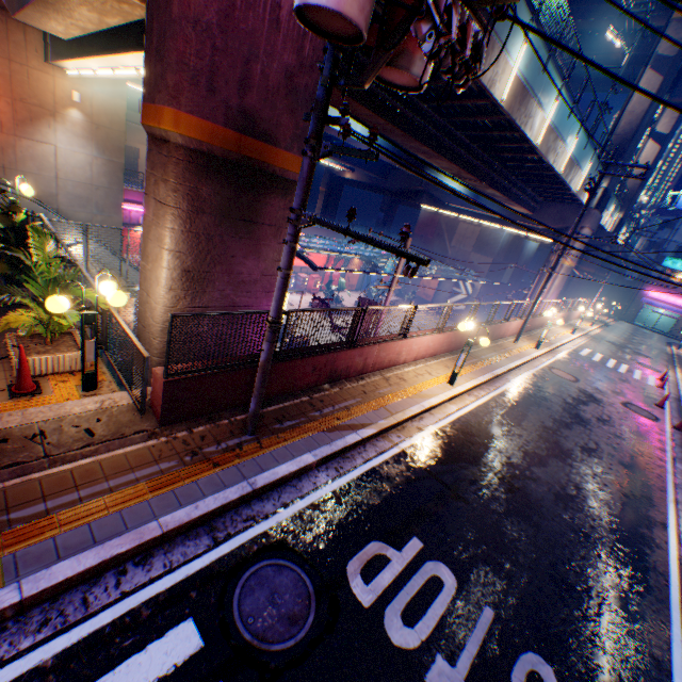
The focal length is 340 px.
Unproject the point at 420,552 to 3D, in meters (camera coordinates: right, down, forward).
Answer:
(1.29, 3.44, 5.55)

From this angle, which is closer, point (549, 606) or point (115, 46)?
point (549, 606)

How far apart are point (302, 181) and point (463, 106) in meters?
13.6

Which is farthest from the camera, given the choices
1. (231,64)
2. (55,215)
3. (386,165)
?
(386,165)

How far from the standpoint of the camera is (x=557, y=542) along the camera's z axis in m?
6.58

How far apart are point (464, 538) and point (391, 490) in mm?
1458

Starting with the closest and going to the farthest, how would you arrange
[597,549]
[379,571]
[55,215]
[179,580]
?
[179,580] < [379,571] < [597,549] < [55,215]

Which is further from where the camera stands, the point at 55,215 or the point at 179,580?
the point at 55,215

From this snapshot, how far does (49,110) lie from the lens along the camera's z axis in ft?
53.6

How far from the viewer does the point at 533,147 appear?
54.6 ft

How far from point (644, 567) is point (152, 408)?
9875mm

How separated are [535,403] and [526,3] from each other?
36.6 m

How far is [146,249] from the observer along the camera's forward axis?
706cm

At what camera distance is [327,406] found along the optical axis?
824cm

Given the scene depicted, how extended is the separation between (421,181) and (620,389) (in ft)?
91.9

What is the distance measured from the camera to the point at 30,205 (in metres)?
14.2

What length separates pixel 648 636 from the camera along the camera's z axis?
532 cm

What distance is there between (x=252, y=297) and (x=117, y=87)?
706 inches

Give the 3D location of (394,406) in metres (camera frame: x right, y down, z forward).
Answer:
(1.44, 1.76, 9.13)

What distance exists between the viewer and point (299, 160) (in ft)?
24.2

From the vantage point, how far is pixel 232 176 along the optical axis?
6605mm

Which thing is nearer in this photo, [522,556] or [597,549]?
[522,556]

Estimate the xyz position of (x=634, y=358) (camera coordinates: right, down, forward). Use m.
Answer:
(22.48, 1.35, 26.11)
